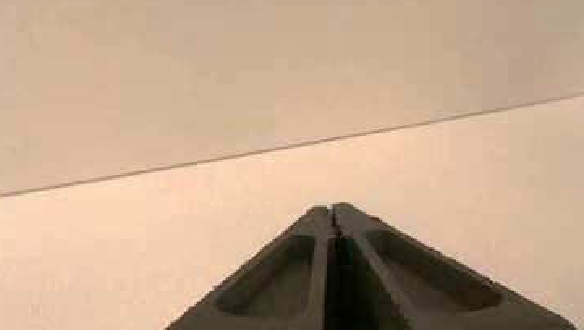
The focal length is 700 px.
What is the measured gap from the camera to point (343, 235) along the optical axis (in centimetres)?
12.6

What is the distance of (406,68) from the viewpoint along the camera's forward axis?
0.781 m

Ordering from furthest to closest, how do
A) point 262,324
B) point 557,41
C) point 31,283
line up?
point 557,41 > point 31,283 > point 262,324

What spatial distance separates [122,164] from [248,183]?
13.4 centimetres

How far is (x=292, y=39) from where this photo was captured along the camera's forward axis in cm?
71.0

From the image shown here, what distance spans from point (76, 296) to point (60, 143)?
0.572 ft

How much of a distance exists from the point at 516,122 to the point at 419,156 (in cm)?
14.6

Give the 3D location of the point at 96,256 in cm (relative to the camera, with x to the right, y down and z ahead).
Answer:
(-17.3, 8.0, 62.5)

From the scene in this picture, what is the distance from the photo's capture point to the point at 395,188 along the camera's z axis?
2.357 ft

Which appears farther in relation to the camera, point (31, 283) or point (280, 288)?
point (31, 283)

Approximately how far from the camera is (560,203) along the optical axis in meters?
0.708

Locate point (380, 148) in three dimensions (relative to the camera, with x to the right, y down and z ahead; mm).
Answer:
(98, -20, 774)

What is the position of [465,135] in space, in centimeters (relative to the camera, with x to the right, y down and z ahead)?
(19.7, -3.5, 80.0)

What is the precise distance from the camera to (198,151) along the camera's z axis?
0.752 m

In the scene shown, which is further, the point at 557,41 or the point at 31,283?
the point at 557,41

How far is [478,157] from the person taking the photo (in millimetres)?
766

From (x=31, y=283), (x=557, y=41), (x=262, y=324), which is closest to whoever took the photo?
(x=262, y=324)

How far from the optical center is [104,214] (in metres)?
0.670

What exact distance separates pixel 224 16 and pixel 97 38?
121 millimetres

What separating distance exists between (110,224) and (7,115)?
142 mm

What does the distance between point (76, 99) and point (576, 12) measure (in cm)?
57.6

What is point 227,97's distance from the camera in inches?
28.58

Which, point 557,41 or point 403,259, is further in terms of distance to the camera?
point 557,41
